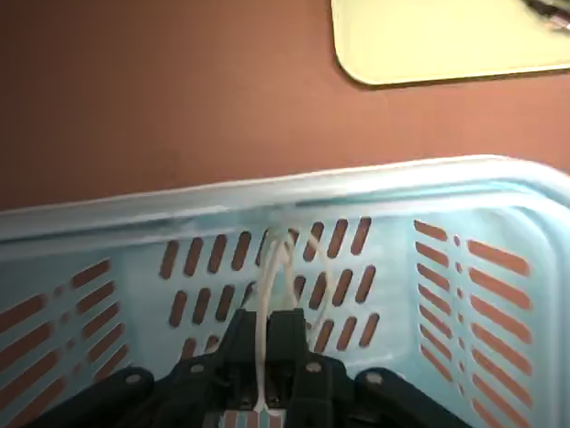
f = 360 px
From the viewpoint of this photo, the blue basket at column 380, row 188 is 5.5 inches away.
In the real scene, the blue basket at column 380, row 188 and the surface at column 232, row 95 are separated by 7.9 inches, point to point.
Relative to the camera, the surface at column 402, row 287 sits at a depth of 13.1 inches.
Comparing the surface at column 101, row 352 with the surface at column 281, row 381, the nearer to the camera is the surface at column 281, row 381.
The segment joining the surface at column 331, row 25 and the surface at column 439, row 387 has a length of 12.5 inches.
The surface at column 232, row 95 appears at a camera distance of 11.8 inches.
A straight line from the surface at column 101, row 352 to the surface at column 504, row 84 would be 15.7 inches long.
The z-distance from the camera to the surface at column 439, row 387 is 11.6 inches.
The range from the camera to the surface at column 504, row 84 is 11.9 inches.
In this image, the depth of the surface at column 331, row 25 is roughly 11.5 inches.
